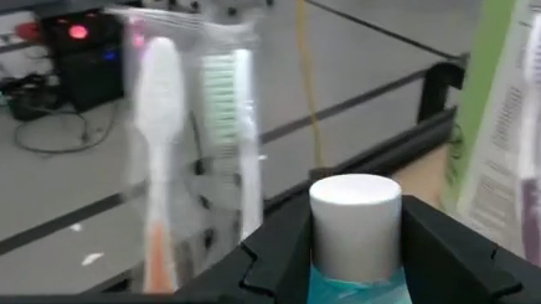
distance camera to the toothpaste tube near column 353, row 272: 3.5 in.
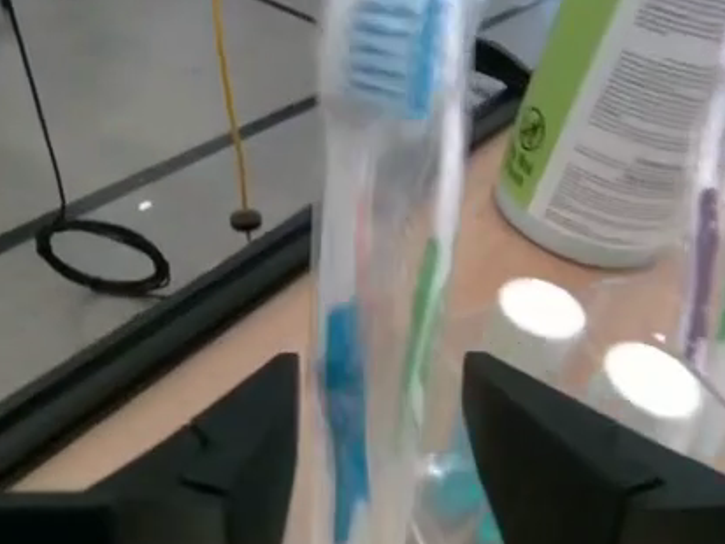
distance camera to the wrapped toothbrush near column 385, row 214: 4.8 in.
